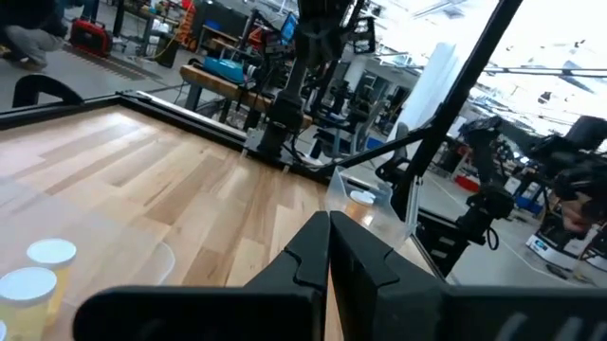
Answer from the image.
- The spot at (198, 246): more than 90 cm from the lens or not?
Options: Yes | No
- No
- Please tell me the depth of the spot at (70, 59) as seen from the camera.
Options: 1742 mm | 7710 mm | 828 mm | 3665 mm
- 3665 mm
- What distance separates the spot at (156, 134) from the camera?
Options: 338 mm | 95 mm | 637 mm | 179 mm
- 637 mm
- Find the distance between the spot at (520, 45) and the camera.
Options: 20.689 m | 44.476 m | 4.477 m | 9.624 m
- 4.477 m
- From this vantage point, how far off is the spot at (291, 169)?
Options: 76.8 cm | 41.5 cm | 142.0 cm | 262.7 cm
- 76.8 cm
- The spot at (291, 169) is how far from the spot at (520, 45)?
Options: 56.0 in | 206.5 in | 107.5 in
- 206.5 in
